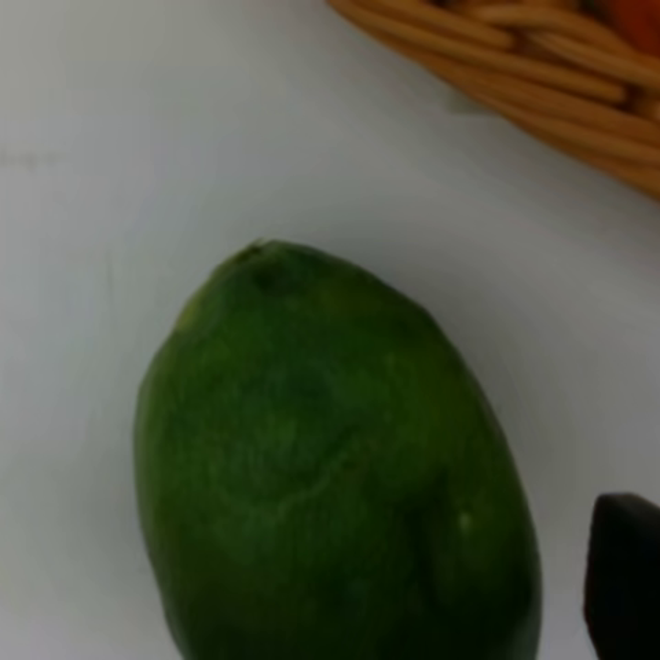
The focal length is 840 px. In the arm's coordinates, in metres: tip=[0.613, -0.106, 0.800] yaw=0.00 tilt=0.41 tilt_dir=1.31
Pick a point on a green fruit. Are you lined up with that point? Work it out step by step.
Green fruit: at (332, 501)
Going straight down, the gripper lands at: (252, 524)
Error right in the picture ≈ 0.012 m
Error up in the picture ≈ 0.004 m
Picture right, in the arm's axes = (cos(yaw), sin(yaw)) = (cos(0.00), sin(0.00)) = (1.000, 0.000)
Picture up, in the arm's axes = (-sin(yaw), cos(yaw)) = (0.000, 1.000)
Move = error right × picture right + error up × picture up = 0.012 × (1.000, 0.000) + 0.004 × (0.000, 1.000) = (0.012, 0.004) m
Target = tip + move = (0.613, -0.106) + (0.012, 0.004) = (0.625, -0.102) m
Length of the move = √(0.012² + 0.004²) = 0.013 m
Lined up (within 0.02 m)? 0.013 < 0.02, so yes
